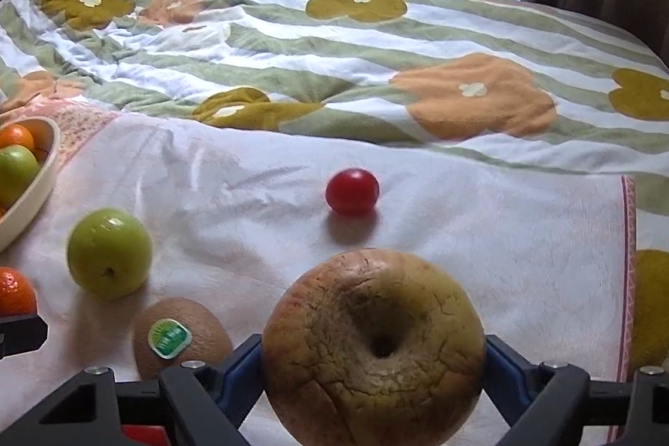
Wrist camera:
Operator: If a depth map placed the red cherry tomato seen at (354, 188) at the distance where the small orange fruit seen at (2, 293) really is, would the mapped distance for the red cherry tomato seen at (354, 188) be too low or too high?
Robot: too low
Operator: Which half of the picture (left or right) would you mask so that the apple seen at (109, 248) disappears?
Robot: left
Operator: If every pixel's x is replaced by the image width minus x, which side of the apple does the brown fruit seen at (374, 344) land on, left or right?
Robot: left
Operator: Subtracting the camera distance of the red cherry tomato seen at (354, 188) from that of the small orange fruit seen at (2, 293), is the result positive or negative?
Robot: negative
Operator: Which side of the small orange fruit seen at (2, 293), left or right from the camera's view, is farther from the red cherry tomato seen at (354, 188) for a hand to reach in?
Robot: left
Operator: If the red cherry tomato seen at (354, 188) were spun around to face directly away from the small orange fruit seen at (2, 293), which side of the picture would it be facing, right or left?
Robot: right
